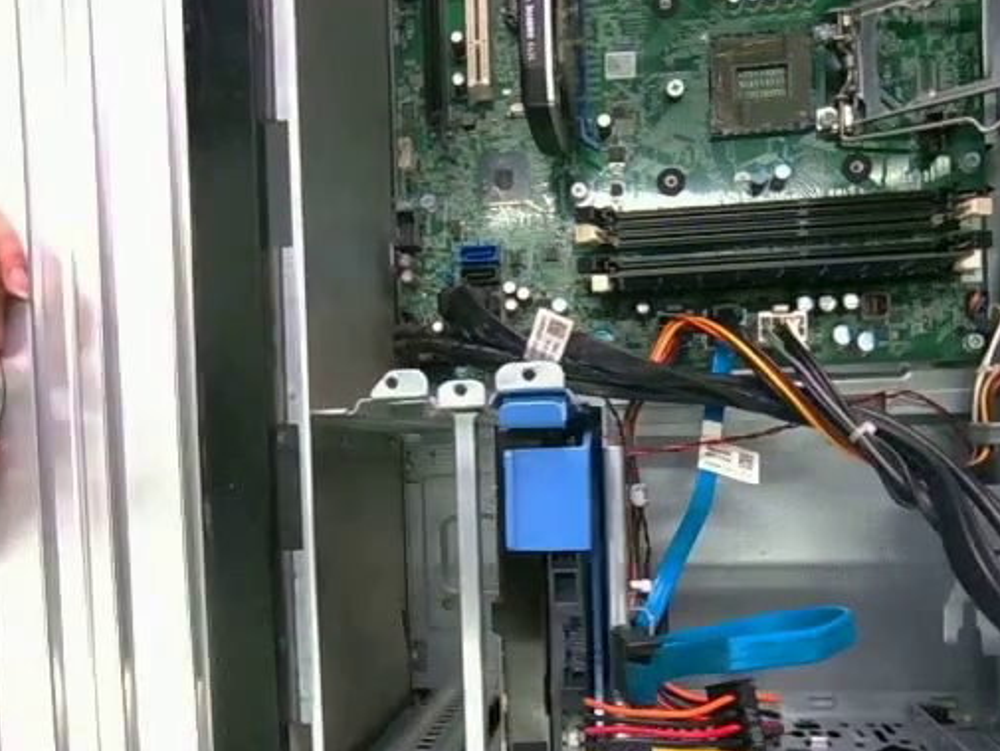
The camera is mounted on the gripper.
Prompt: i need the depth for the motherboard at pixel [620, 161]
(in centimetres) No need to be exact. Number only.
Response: 34

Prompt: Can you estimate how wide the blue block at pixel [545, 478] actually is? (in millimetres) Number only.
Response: 22

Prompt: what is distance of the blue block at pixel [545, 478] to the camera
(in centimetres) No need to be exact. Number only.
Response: 20

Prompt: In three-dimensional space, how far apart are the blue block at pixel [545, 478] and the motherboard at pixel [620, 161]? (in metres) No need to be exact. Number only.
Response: 0.19

